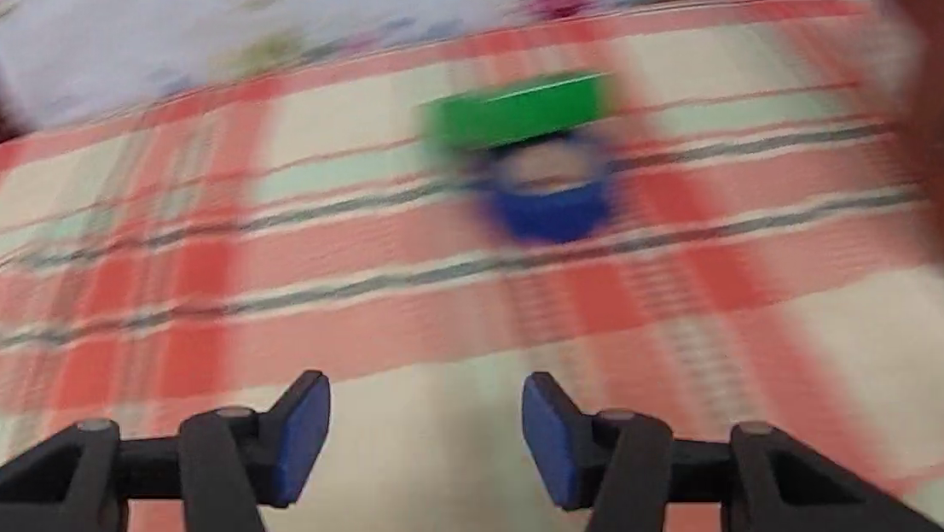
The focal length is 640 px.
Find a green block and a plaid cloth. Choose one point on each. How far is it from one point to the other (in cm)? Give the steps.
Green block: pixel (515, 110), depth ≈ 24.4 cm
Plaid cloth: pixel (115, 286), depth ≈ 25.3 cm
Gap across the image ≈ 18.3 cm
Depth gap = 25.3 − 24.4 = 0.9 cm
Distance = √(gap across the image² + depth gap²) = √(18.3² + 0.9²) = 18.3 cm
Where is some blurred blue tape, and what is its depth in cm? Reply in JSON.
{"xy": [542, 201], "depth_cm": 23.2}
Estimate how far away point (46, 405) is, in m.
0.210
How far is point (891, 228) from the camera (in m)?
0.213
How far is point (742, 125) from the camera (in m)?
0.276
